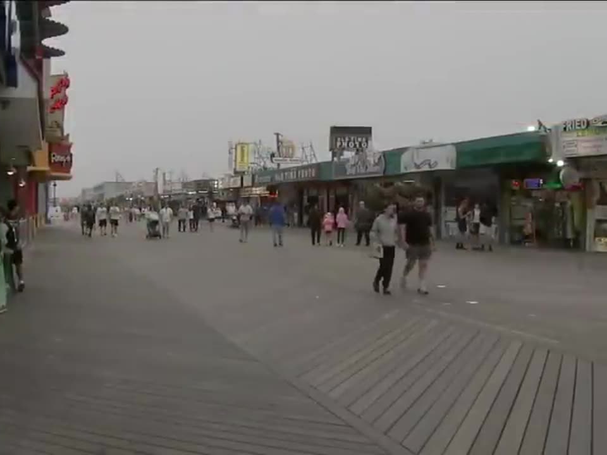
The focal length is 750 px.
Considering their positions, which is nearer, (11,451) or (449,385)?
(11,451)

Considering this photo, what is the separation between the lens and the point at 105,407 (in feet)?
18.0

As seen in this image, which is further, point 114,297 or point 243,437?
point 114,297

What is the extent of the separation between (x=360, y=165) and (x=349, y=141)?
13.3 metres

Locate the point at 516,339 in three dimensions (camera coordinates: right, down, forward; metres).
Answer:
(2.32, 1.22, 8.23)

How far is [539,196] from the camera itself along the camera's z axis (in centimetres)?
2485

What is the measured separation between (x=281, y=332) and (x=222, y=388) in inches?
104

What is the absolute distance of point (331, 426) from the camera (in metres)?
5.19

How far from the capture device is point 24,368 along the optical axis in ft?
22.0

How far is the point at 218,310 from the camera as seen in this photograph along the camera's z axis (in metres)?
10.5

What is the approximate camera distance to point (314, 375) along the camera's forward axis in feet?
21.9

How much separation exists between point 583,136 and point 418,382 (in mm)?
16551

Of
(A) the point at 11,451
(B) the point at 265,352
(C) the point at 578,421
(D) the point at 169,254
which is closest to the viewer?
(A) the point at 11,451

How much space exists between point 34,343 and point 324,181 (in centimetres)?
3306

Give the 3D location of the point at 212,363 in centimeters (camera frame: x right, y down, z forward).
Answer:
(-87, 130, 711)

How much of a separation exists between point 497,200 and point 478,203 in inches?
29.2

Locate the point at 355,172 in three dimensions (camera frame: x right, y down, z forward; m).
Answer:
(2.40, -2.55, 34.93)

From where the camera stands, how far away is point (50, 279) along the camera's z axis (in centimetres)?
1423

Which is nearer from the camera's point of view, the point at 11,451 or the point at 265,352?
the point at 11,451

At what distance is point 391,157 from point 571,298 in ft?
66.8

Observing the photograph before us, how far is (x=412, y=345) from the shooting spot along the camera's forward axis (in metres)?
7.95

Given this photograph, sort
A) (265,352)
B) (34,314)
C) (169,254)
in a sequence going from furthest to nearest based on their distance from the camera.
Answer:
1. (169,254)
2. (34,314)
3. (265,352)

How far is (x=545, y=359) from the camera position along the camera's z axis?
7.22m
